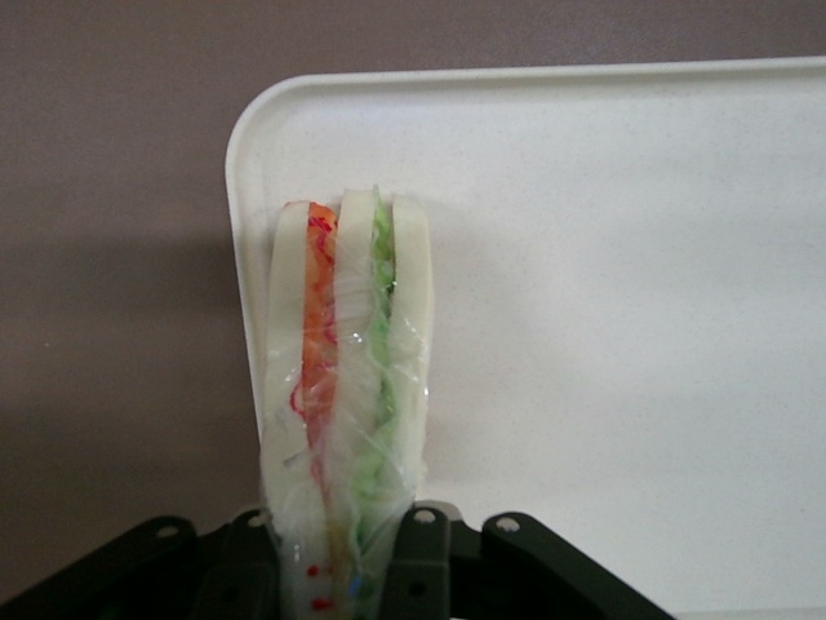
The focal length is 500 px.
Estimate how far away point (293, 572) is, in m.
0.115
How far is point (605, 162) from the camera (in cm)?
19.3
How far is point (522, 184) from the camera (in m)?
0.194
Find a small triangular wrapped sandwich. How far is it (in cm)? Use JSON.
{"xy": [346, 389], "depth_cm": 13.4}
